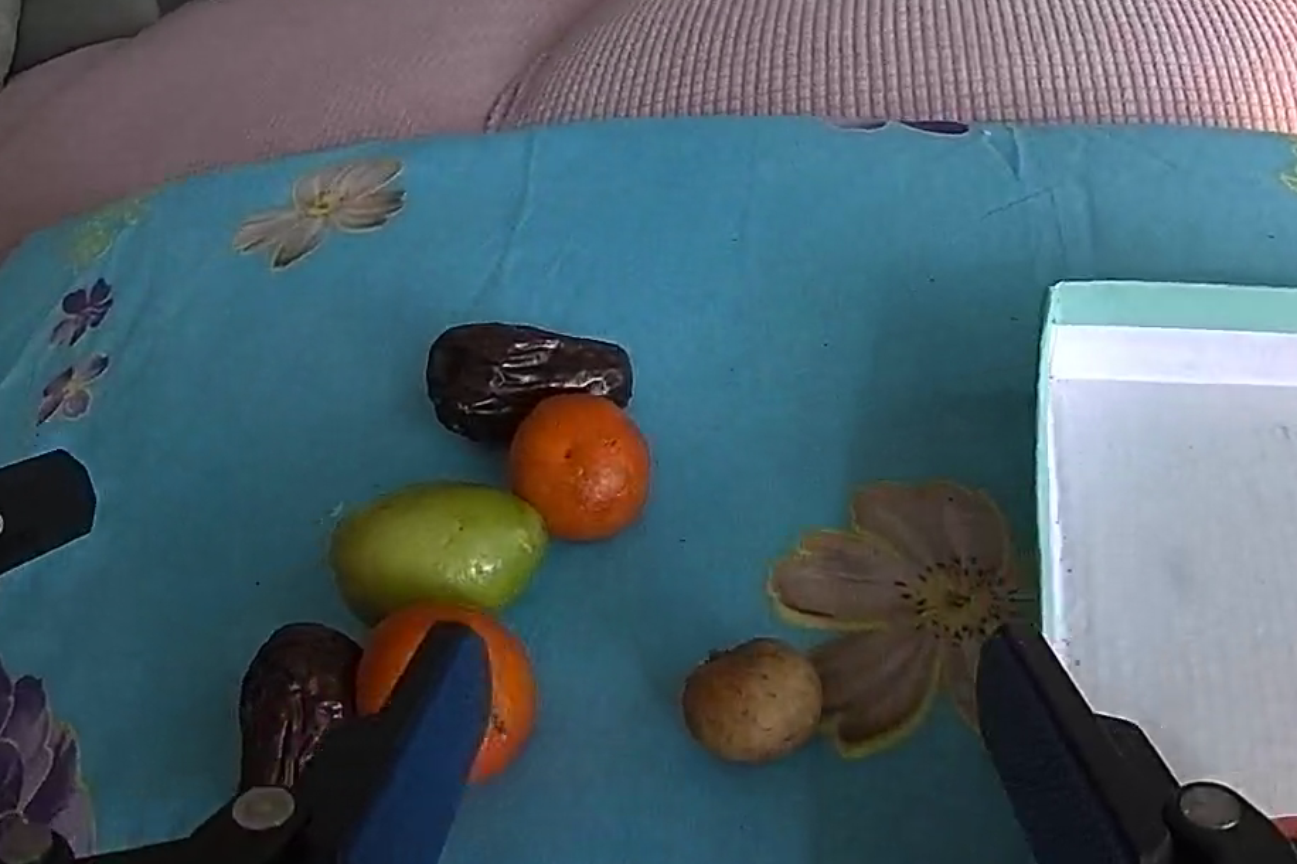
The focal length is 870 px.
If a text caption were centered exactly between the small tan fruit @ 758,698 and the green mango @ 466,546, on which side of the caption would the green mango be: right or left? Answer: left
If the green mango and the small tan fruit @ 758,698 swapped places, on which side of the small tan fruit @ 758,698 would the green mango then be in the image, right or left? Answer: right
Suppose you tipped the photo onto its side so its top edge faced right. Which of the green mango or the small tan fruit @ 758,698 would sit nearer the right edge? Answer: the green mango
